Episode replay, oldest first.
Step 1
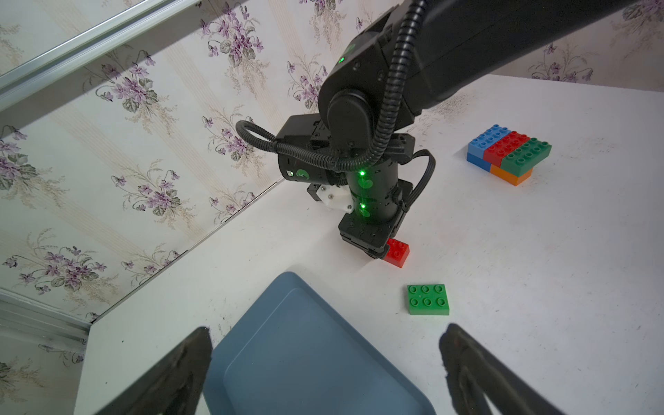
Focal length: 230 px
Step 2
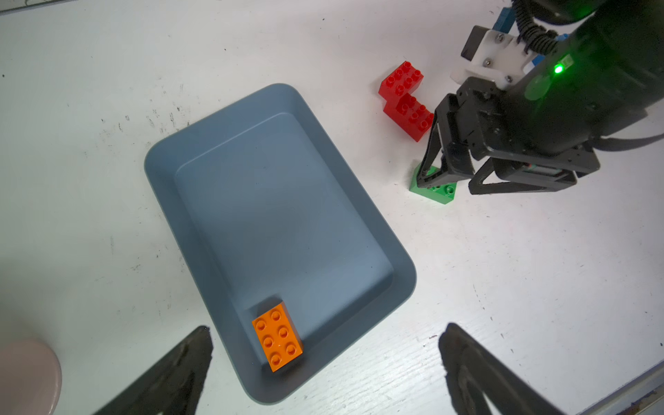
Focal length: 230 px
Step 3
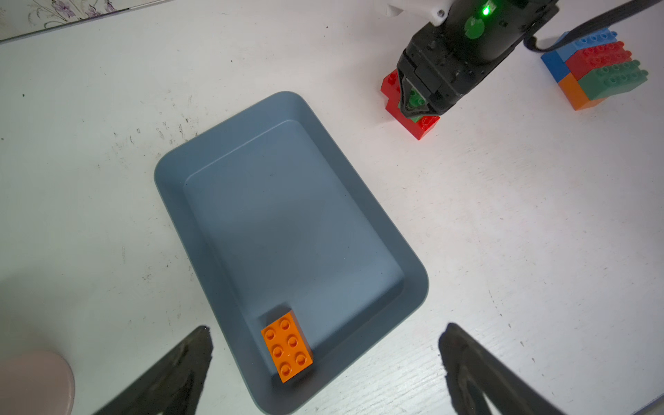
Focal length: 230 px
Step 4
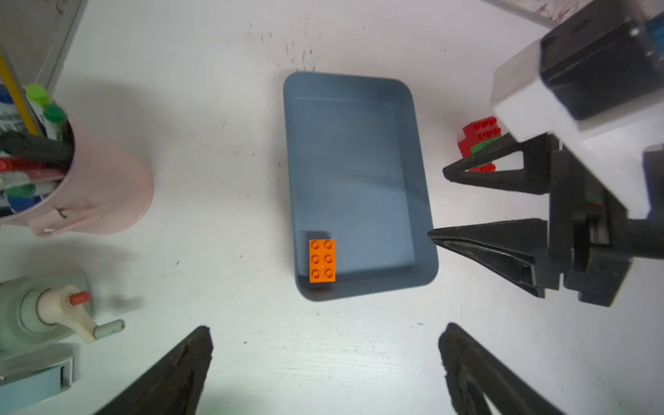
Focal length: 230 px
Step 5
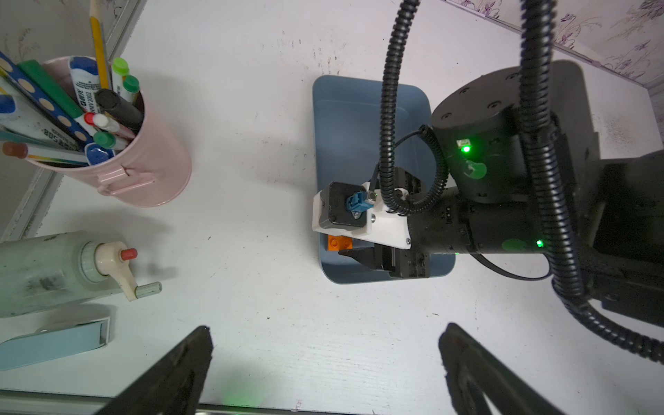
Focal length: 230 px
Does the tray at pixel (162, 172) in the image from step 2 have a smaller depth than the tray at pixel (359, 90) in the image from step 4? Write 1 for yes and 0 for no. 1
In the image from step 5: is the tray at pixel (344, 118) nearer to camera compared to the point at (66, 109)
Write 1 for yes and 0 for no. 0
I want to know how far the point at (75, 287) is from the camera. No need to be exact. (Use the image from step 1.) Approx. 52 centimeters.
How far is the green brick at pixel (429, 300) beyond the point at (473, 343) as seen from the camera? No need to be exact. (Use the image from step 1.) Approx. 23 centimeters.
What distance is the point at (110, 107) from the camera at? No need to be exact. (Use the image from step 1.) Approx. 43 centimeters.
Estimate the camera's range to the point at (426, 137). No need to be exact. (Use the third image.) Approx. 31 centimeters.
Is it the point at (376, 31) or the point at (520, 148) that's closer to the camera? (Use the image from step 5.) The point at (520, 148).
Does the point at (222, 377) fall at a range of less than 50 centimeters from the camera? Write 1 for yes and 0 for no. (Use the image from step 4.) 1
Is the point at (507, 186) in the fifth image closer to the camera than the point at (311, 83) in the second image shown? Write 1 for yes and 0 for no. 1
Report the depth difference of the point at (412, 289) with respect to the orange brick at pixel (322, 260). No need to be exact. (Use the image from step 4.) Approx. 4 centimeters.
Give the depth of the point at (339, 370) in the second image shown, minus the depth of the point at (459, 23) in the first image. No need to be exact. 12 centimeters.
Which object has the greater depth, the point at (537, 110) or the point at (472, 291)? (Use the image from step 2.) The point at (472, 291).
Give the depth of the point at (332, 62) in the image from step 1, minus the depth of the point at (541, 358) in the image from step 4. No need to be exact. 27 centimeters.
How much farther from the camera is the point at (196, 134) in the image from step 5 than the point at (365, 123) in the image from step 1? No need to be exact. 15 centimeters.
